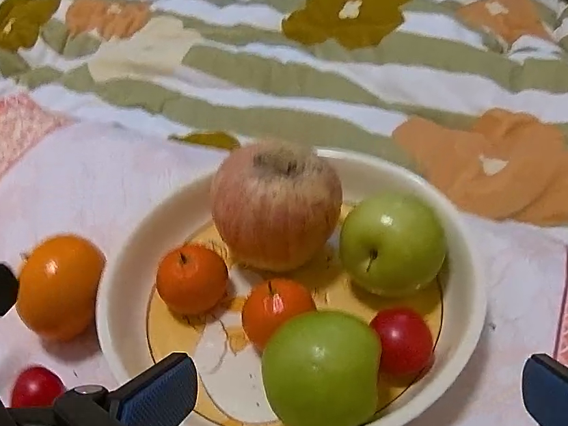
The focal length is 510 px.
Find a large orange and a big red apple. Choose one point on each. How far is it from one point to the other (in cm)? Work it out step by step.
Large orange: pixel (59, 286), depth ≈ 23.1 cm
Big red apple: pixel (277, 207), depth ≈ 24.5 cm
Difference across the image ≈ 12.1 cm
Depth difference = 24.5 - 23.1 = 1.4 cm
Distance = √(difference across the image² + depth difference²) = √(12.1² + 1.4²) = 12.2 cm
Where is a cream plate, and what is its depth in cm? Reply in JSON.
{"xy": [123, 323], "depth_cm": 24.2}
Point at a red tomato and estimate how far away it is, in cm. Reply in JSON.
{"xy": [35, 388], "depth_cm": 21.1}
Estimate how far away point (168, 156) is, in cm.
38.0
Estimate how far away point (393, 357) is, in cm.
22.9
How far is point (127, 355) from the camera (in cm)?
22.6
